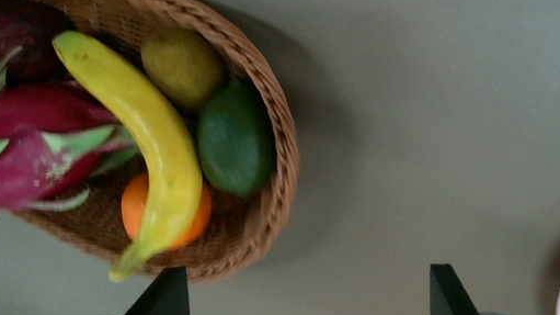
Q1. If you swept your gaze across the photo from one side edge to the other, which edge, left or right, should you start from to reach the yellow banana as early as possible?
[A] left
[B] right
A1. [A] left

Q2. After an up-down flip of the picture, where would the yellow banana sit relative to the green fruit located at 236,133: left or right?
[A] right
[B] left
A2. [B] left

Q3. If the image's left-right axis were reversed, which side of the orange fruit located at 133,204 would the green fruit located at 236,133 be on: right or left?
[A] right
[B] left
A3. [B] left

